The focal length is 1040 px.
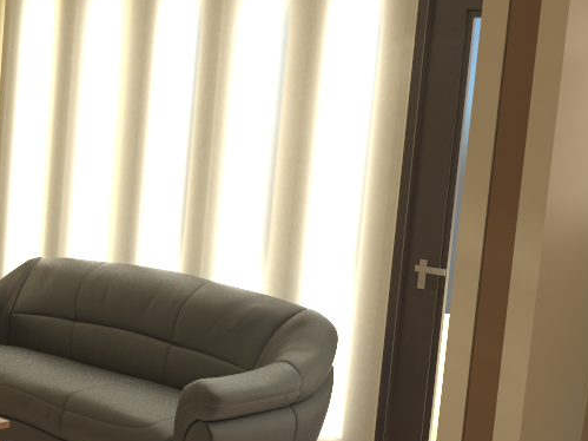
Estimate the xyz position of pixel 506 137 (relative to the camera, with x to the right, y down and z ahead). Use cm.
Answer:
(25, -10, 122)

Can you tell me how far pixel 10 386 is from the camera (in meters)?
4.66

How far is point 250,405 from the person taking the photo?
409 cm

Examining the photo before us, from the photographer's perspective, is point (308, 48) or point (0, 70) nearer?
point (308, 48)

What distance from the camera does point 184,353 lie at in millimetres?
4837

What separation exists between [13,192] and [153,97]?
1260mm

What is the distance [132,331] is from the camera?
5076 millimetres

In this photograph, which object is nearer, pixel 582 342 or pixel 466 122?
pixel 582 342

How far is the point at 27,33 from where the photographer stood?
246 inches

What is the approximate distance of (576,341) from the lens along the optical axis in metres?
1.31

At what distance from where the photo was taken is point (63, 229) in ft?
19.8

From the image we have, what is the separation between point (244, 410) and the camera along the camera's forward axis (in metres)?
4.08

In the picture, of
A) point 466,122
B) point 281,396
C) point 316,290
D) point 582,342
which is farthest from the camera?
point 316,290

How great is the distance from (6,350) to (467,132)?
247cm

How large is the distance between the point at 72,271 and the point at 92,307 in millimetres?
300

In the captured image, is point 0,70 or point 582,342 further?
point 0,70

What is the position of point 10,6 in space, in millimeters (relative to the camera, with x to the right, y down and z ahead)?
(-1680, -1264, 6340)

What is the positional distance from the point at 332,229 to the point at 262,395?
103 cm

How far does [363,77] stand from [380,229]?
2.29ft

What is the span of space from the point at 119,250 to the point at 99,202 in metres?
0.31

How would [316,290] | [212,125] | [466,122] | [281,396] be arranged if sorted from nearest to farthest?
[281,396]
[466,122]
[316,290]
[212,125]

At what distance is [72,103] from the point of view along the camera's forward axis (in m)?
5.99

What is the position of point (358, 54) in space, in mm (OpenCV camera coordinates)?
(297, -754, 4803)
